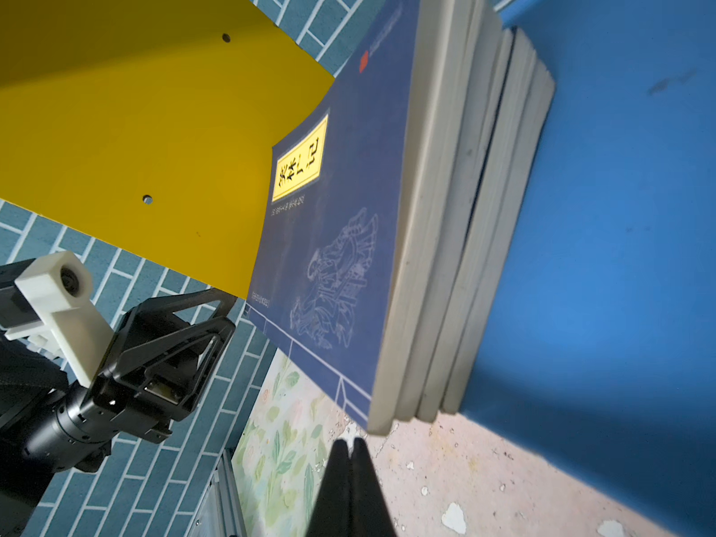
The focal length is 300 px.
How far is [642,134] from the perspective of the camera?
9.5cm

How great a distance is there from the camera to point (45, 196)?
0.180 meters

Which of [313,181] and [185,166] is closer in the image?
[313,181]

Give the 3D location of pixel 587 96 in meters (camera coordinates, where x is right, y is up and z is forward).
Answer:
(0.082, 0.057, 0.114)

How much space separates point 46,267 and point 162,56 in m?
0.151

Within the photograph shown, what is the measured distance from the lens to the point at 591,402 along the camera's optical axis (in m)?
0.078

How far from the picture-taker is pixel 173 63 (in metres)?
0.214

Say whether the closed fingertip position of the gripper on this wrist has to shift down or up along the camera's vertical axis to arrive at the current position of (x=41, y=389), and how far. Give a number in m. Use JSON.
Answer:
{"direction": "down", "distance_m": 0.030}

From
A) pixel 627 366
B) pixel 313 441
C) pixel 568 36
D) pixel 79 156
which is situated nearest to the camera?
pixel 627 366

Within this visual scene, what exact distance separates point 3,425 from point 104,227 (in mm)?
152

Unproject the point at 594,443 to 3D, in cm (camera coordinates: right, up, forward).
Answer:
(5.8, -4.0, 7.5)

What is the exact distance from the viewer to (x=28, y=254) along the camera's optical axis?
0.471 metres

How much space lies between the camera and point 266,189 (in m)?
0.249

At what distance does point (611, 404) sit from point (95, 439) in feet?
0.968

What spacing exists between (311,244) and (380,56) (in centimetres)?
7.3

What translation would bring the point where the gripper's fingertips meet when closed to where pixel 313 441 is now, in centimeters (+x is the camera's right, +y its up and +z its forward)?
(-5.7, -16.8, 31.3)

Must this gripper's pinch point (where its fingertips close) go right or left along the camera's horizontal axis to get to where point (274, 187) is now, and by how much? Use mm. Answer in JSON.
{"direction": "left", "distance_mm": 58}

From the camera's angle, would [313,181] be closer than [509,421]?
No

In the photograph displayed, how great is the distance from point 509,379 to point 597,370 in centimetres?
2.3

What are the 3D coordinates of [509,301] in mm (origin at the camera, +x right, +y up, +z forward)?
(52, -11, 107)

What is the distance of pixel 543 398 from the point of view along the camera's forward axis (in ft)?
0.284

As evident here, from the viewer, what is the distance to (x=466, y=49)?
0.094 meters

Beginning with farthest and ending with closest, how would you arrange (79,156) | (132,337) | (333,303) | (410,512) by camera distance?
(410,512), (132,337), (79,156), (333,303)

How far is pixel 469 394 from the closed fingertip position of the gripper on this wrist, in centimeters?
4.6

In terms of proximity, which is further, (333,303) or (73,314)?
(73,314)

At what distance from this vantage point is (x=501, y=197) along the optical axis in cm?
11.1

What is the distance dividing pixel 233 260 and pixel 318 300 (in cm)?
14.4
